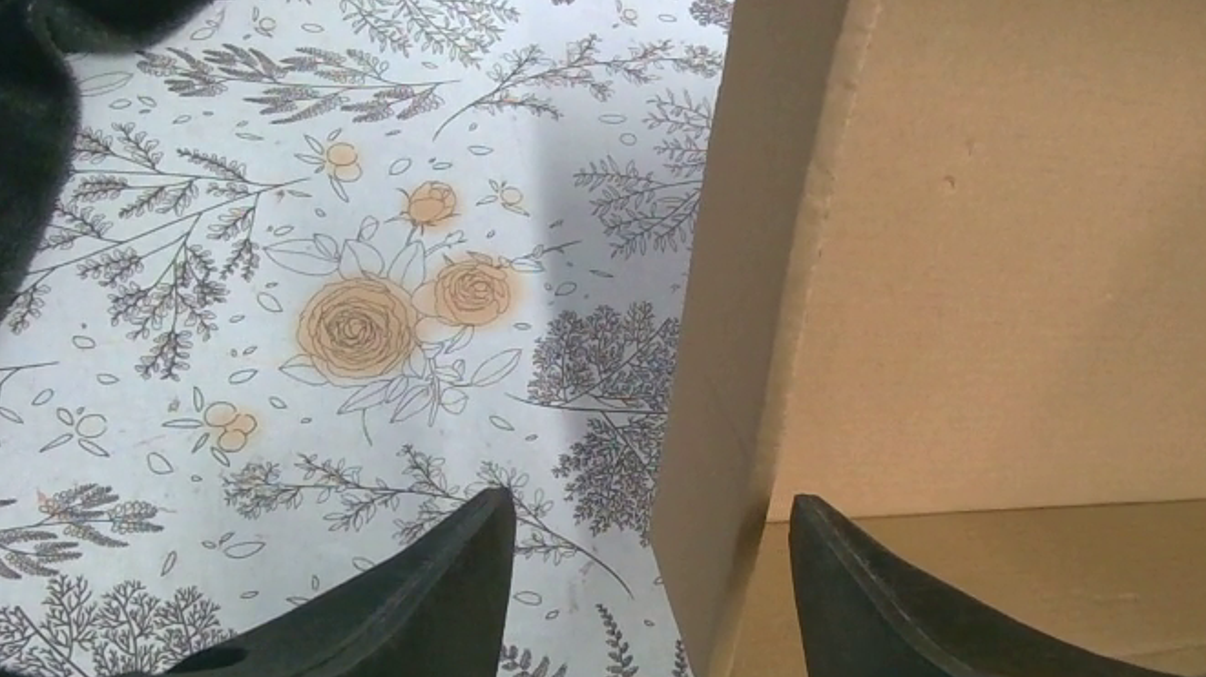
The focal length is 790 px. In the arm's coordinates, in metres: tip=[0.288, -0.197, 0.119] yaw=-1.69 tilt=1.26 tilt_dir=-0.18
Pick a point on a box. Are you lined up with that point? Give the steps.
Box: at (1059, 331)
Spot straight below the gripper: (594, 598)
Error right in the picture ≈ 0.127 m
Error up in the picture ≈ 0.070 m
Picture right, in the arm's axes = (cos(yaw), sin(yaw)) = (cos(-1.69), sin(-1.69)) = (-0.119, -0.993)
Picture up, in the arm's axes = (-sin(yaw), cos(yaw)) = (0.993, -0.119)
Move = error right * picture right + error up * picture up = 0.127 * (-0.119, -0.993) + 0.070 * (0.993, -0.119) = (0.054, -0.134) m
Target = tip + move = (0.288, -0.197) + (0.054, -0.134) = (0.342, -0.331) m
Length of the move = sqrt(0.054^2 + (-0.134)^2) = 0.144 m
Lined up (within 0.02 m)? 0.144 >= 0.02, so no
